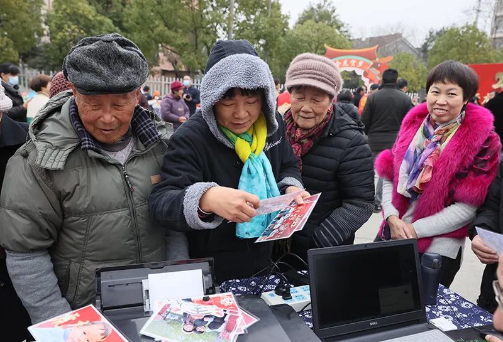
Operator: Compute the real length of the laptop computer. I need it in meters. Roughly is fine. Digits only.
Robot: 0.4
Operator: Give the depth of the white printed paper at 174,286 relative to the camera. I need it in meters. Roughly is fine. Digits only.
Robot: 1.3
